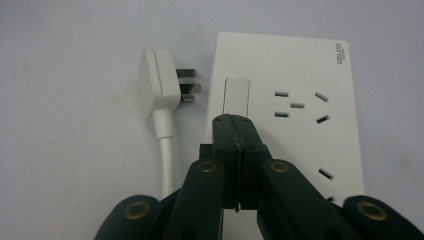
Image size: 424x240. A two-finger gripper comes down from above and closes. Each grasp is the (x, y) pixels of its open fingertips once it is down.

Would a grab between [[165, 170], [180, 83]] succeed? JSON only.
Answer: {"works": false, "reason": "too_narrow"}

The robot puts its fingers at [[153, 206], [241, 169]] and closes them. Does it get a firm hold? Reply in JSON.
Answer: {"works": false, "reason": "off_balance"}

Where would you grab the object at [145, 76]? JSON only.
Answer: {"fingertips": [[128, 112], [198, 98]]}

